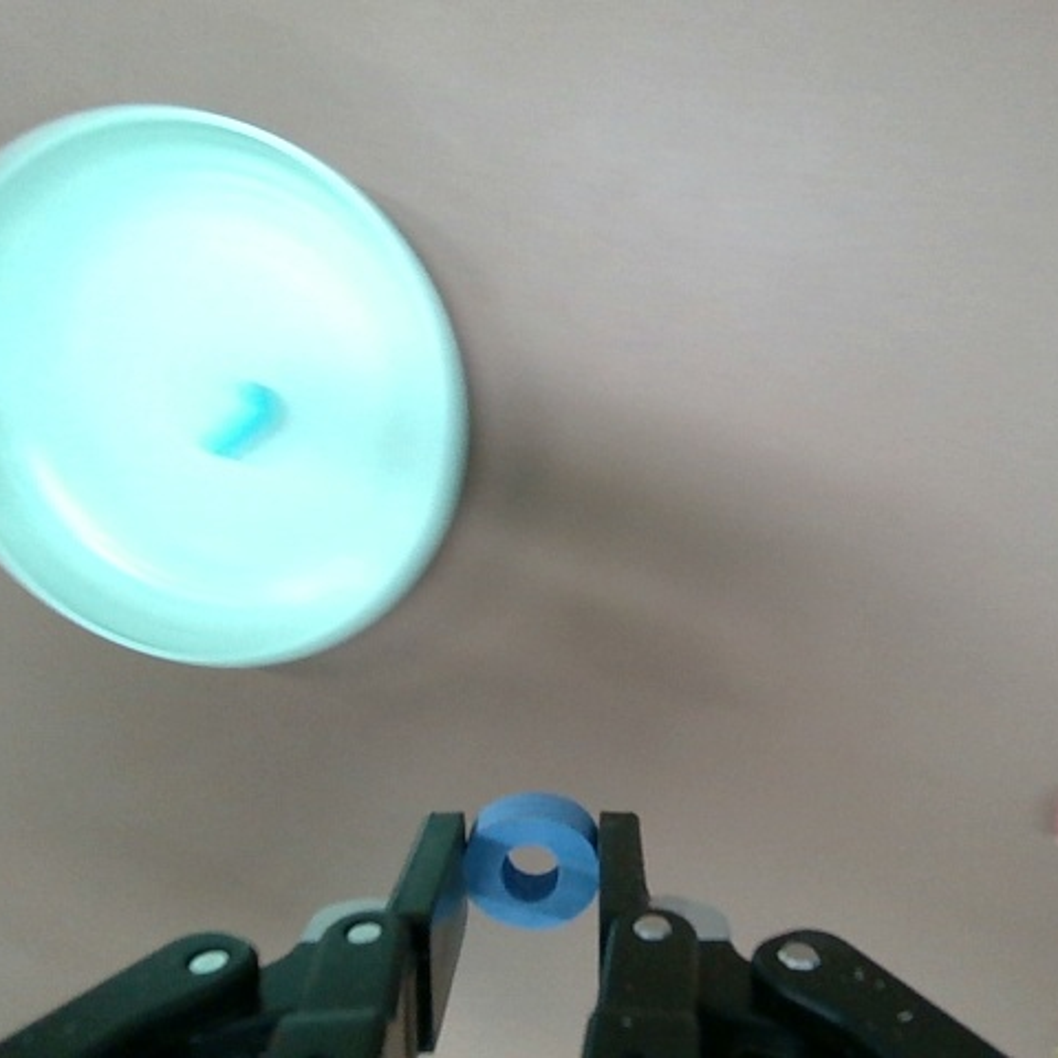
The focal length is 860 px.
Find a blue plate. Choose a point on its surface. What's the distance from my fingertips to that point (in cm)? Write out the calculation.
Where the fingertips would meet: pixel (528, 861), depth: about 16.4 cm
Blue plate: pixel (186, 373), depth: about 32.2 cm
Forward = object depth - fingertip depth = 32.2 - 16.4 = 15.8 cm
Right of the fingertips: about -14.0 cm
Down from the fingertips: about -12.5 cm
Total distance = sqrt(forward^2 + right^2 + down^2) = sqrt(15.8^2 + (-14.0)^2 + (-12.5)^2) = 24.5 cm
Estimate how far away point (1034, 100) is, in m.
0.285
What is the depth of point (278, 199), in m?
0.299
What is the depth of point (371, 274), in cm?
30.3
